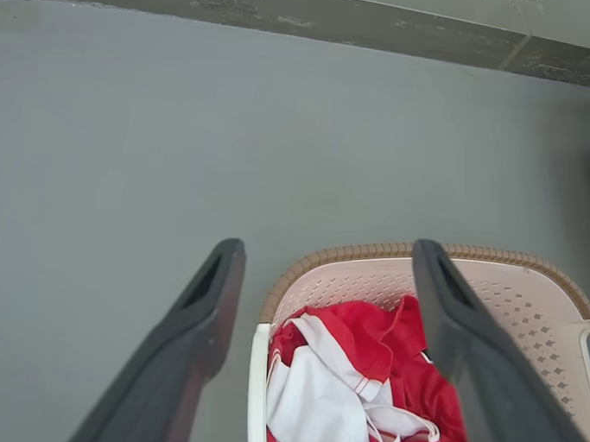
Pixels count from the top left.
- What's the depth of the basket seen at x=539, y=286 in this frame?
- approximately 35.3 centimetres
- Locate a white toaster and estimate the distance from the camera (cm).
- I can't find the white toaster in this picture.
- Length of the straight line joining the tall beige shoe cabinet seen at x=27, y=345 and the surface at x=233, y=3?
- I can't tell, because I don't see any tall beige shoe cabinet.
- please estimate depth for the surface at x=220, y=176
- approximately 47.0 centimetres
